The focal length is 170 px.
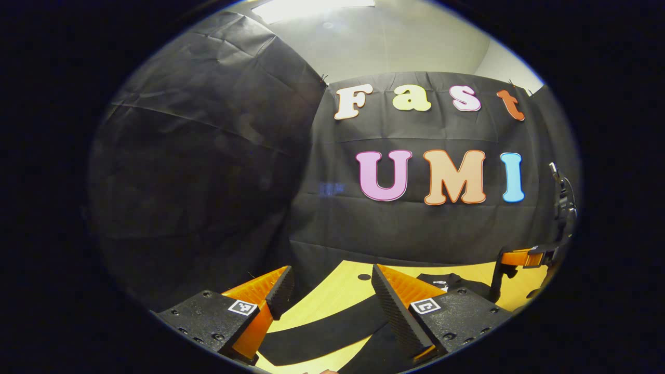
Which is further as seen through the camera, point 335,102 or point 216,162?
point 335,102

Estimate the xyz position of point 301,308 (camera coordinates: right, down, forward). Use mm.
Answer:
(-88, 384, 343)

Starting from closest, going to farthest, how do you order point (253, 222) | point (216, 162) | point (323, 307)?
point (323, 307), point (216, 162), point (253, 222)

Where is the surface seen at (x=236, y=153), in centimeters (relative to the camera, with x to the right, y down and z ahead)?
(-34.9, -14.5, 51.1)

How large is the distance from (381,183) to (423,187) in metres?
0.222

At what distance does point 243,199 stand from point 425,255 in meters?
0.918

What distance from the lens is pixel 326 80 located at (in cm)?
107.7

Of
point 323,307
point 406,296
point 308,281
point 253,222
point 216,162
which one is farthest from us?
point 308,281

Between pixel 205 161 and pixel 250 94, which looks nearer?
pixel 205 161

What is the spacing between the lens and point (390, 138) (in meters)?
0.818

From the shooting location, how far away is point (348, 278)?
0.538 m

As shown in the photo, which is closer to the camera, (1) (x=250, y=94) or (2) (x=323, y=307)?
(2) (x=323, y=307)

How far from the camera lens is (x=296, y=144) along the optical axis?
2.894 feet

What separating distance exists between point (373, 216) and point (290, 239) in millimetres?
556

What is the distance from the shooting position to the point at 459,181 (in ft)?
2.033

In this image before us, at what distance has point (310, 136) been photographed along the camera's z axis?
99.9cm

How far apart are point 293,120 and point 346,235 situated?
2.602ft

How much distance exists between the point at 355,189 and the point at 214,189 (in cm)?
69.4

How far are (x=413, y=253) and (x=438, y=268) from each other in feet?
0.650

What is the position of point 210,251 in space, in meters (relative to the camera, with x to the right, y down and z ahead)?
(-0.424, 0.248, 0.417)

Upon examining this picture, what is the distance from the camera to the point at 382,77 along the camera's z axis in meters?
0.839

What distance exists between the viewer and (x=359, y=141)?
917mm

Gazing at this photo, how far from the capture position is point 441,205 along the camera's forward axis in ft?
2.191
